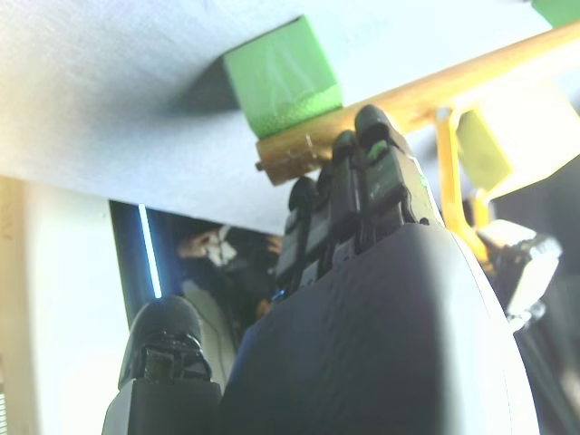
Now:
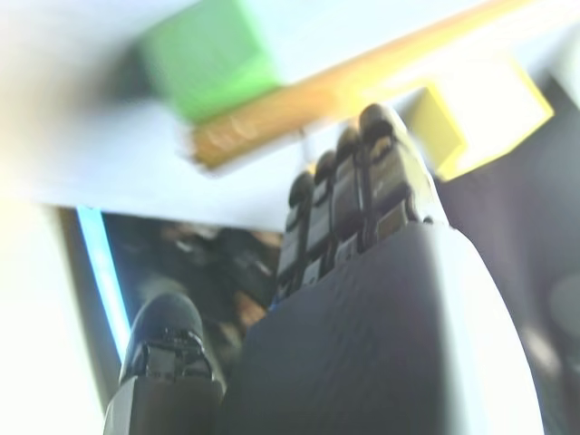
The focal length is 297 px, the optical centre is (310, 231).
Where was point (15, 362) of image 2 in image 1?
[70, 344]
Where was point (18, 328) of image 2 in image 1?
[75, 313]
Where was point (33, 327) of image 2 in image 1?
[88, 313]
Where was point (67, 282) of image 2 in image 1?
[120, 274]
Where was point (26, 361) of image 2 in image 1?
[79, 344]
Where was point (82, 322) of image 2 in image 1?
[130, 312]
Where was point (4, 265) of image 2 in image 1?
[69, 254]
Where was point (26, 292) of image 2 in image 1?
[85, 280]
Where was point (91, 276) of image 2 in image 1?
[142, 271]
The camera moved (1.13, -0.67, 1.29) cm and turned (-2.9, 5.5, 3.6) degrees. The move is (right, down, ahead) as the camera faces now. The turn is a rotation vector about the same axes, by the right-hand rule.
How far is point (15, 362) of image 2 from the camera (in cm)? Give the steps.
Match in image 1: (70, 344)
Lens distortion: too large to triangulate
Depth ~ 31.6 cm
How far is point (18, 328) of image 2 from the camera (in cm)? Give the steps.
Match in image 1: (75, 313)
Lens distortion: too large to triangulate
Depth ~ 32.6 cm
